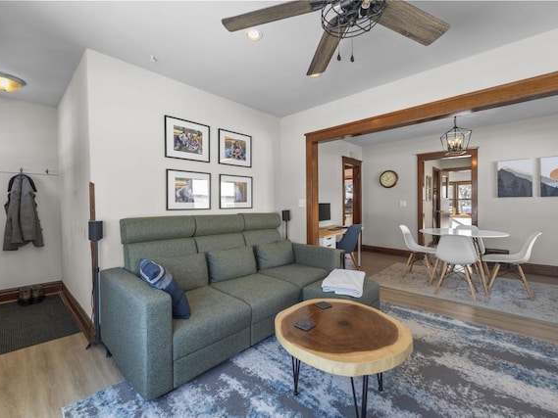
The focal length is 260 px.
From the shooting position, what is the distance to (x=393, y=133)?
5.28m

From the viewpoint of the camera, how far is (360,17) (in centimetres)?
134

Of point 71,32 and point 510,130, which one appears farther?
point 510,130

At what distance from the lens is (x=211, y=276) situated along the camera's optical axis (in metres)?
2.54

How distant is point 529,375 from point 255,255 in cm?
240

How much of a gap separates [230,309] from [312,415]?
83 cm

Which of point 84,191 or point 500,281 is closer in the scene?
point 84,191

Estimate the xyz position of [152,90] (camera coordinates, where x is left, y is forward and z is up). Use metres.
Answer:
(1.30, 2.58, 1.21)

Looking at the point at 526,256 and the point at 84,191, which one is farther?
the point at 526,256

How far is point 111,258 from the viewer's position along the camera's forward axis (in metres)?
2.28

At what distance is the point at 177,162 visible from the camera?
110 inches

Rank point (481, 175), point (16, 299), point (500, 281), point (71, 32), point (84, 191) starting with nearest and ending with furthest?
1. point (71, 32)
2. point (84, 191)
3. point (16, 299)
4. point (500, 281)
5. point (481, 175)

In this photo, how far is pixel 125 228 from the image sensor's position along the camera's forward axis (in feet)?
7.26

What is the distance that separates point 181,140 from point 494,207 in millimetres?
5455

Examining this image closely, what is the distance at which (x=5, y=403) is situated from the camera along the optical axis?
1513 mm

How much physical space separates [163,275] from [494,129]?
232 inches

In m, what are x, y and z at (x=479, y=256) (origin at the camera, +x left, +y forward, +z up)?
(-2.69, 3.61, -0.65)

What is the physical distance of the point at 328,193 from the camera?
524 centimetres

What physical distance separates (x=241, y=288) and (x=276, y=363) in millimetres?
666

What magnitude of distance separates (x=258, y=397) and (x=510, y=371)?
5.93 feet

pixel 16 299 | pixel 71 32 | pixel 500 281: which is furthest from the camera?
pixel 500 281

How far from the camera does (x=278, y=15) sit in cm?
139

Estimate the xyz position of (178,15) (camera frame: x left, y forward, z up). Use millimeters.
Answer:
(722, 1813, 1390)
